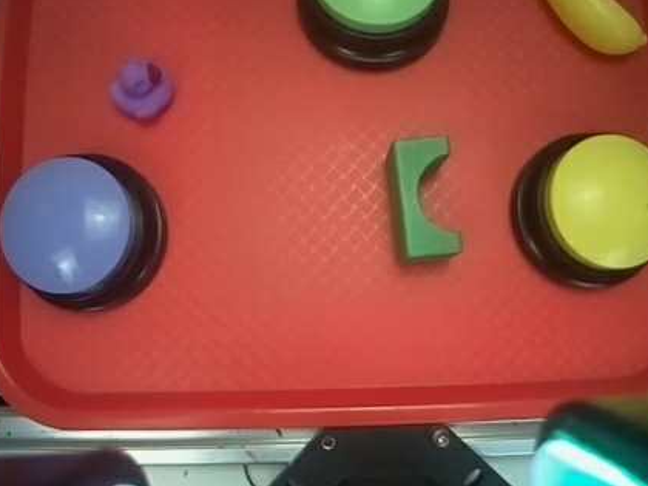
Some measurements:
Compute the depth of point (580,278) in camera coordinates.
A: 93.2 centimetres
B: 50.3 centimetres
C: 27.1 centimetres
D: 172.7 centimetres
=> C
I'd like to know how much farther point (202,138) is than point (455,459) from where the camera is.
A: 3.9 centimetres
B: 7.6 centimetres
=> A
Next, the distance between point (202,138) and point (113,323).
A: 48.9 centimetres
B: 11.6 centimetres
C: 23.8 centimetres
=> B
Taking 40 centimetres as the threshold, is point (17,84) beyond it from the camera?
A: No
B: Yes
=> A
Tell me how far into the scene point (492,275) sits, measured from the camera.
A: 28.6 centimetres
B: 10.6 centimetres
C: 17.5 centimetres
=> A
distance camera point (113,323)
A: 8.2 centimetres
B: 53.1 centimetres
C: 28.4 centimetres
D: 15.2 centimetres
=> C
